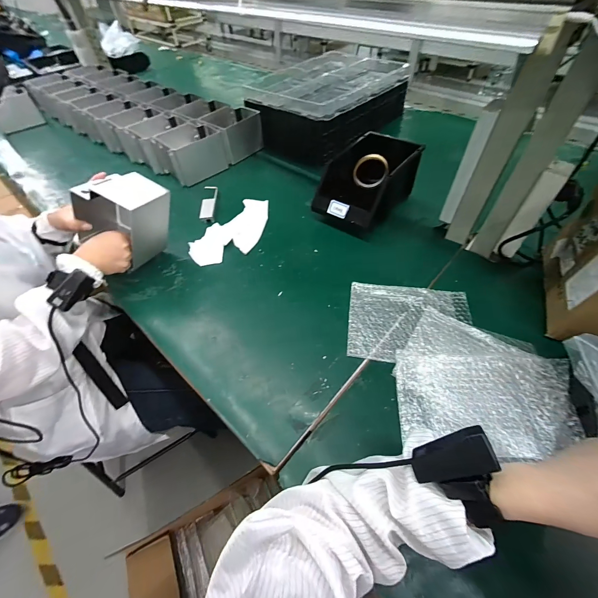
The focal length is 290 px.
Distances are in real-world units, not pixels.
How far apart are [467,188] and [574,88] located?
0.621ft

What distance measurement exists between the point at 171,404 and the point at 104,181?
0.517m

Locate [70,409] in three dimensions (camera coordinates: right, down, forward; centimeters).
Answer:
(-48.7, 23.6, 61.2)

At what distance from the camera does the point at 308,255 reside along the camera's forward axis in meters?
0.642

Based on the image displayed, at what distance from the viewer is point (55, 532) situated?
1036 mm

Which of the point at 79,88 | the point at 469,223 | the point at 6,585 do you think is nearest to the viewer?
the point at 469,223

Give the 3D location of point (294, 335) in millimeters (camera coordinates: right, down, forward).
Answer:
(-8, 66, 525)

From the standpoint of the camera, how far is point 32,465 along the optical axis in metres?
0.653

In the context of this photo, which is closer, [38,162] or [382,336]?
[382,336]

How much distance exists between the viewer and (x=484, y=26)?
0.377 meters

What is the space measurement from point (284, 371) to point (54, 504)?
1220mm

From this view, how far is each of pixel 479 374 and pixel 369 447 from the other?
20.2 centimetres

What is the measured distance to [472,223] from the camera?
0.591 metres

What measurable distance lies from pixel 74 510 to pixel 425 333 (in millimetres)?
1414

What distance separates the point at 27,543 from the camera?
2.979ft

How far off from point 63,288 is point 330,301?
1.462 ft

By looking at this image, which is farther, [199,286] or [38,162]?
[38,162]

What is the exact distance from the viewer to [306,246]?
659mm

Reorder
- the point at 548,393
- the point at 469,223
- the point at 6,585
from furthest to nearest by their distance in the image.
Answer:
the point at 6,585
the point at 469,223
the point at 548,393

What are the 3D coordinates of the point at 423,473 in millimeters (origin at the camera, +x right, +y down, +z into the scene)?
(113, 158, 261)

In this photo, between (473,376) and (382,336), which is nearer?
(473,376)

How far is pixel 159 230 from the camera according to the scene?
606 mm

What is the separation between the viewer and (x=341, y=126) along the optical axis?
0.857 meters
